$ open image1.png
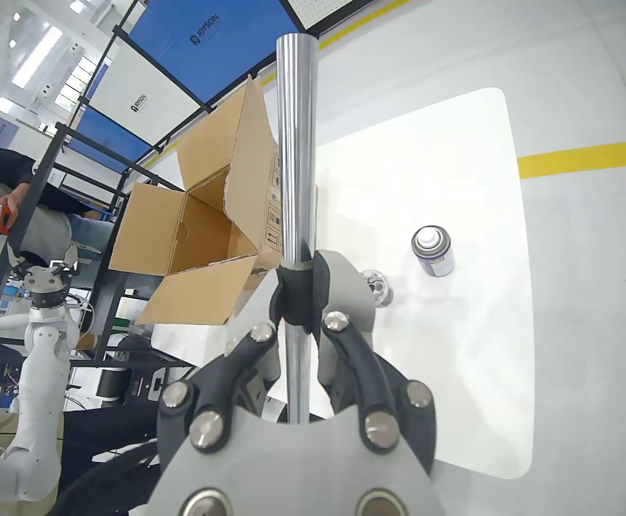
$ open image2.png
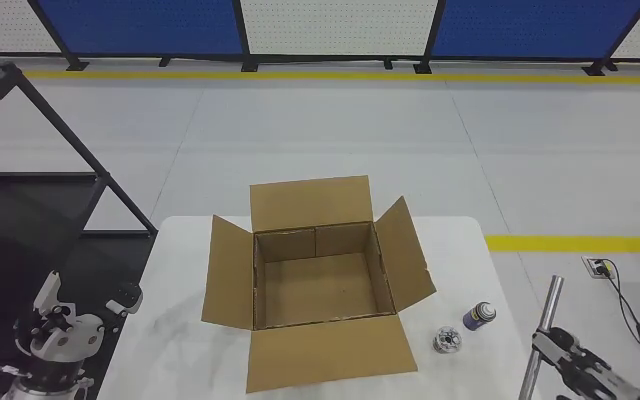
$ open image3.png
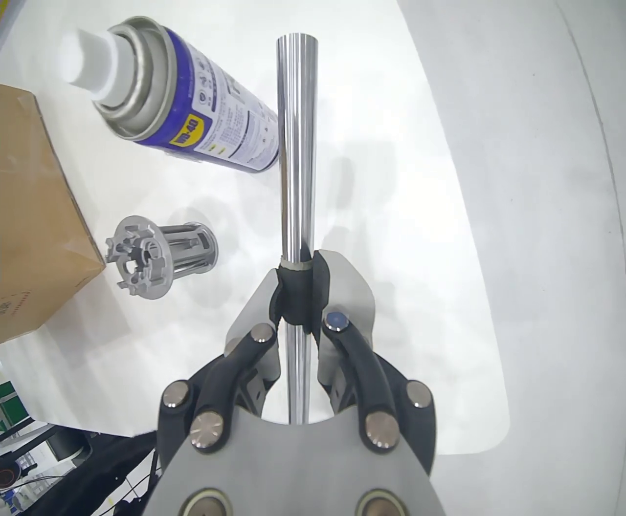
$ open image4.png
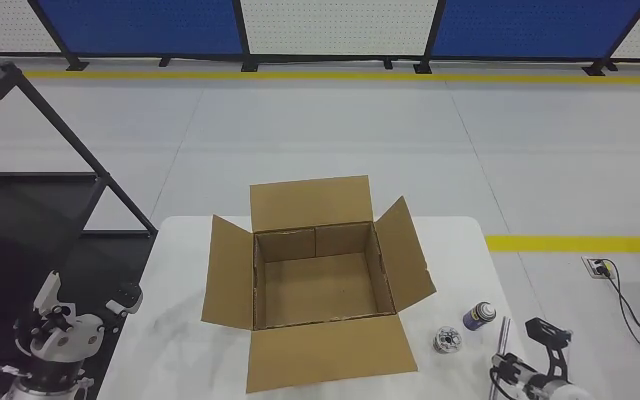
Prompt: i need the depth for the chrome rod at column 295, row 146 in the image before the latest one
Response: 3.9 in

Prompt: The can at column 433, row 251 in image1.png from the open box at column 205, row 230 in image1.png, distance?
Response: 21.8 in

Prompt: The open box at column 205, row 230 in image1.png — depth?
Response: 25.0 in

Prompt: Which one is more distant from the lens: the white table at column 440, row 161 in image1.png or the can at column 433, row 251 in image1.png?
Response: the white table

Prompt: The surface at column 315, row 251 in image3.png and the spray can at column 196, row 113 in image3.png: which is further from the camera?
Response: the surface at column 315, row 251 in image3.png

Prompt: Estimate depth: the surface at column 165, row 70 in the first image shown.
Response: 90.1 in

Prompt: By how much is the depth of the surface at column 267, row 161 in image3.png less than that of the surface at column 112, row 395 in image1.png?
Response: 56.2 in

